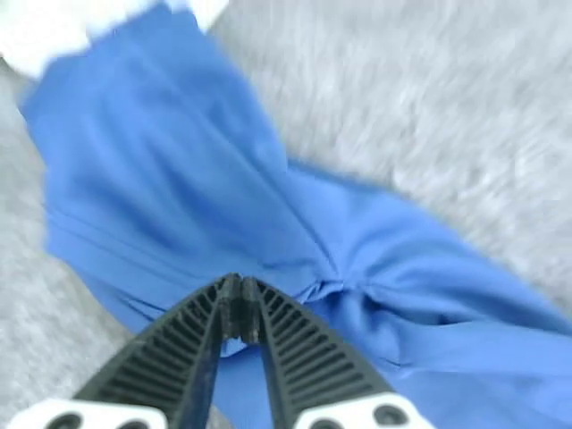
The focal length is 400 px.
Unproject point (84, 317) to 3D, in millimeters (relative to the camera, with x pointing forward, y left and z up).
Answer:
(193, 92, -51)

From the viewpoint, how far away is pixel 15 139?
0.731 feet

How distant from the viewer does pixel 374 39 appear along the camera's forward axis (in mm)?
202

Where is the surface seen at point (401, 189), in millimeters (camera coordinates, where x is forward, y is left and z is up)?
(185, -55, 9)

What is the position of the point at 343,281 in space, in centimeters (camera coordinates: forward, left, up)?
(16.4, -2.6, -2.9)

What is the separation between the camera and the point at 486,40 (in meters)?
0.195

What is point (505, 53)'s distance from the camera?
0.630ft

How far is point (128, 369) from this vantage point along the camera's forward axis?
0.276ft

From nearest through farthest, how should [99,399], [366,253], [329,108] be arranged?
[99,399], [366,253], [329,108]

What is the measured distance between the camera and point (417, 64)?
19.6 centimetres

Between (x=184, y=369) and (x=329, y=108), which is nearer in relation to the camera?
(x=184, y=369)

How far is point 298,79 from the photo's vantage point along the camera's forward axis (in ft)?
0.667

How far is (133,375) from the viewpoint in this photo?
83 mm

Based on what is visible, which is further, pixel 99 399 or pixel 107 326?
pixel 107 326

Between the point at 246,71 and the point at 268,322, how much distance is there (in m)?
0.144

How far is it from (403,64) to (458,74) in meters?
0.026

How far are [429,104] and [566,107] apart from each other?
5.9 centimetres

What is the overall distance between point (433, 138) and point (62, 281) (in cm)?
19.0

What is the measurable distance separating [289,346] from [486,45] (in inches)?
6.94

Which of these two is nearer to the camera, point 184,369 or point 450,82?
point 184,369

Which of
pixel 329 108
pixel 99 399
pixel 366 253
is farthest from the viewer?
pixel 329 108

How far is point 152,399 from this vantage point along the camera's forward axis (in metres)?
0.079
